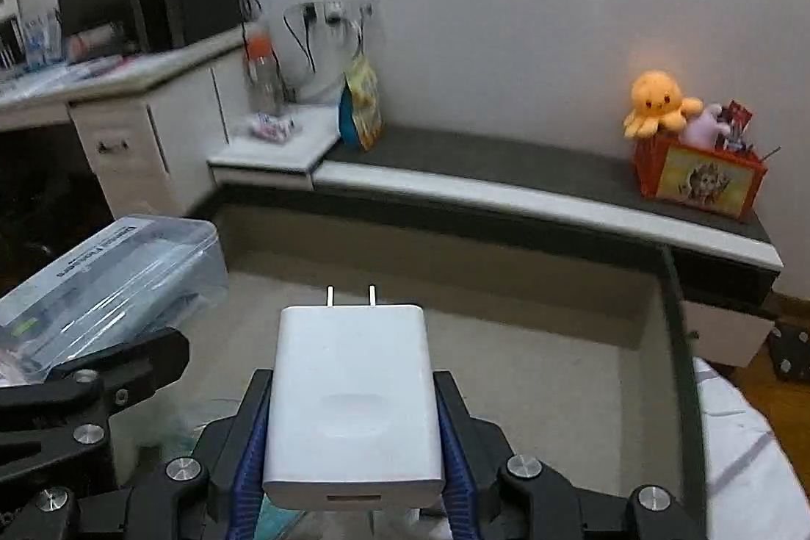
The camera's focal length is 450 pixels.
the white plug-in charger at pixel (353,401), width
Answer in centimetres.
I'd put it at 3.8 centimetres.

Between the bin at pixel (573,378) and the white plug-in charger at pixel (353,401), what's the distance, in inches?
I'd say 6.0 inches.

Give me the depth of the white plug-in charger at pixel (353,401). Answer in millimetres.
The depth is 101 millimetres.

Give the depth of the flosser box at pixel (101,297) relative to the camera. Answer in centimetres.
I'd say 13.4 centimetres.

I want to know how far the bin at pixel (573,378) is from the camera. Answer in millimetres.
204 millimetres, roughly.

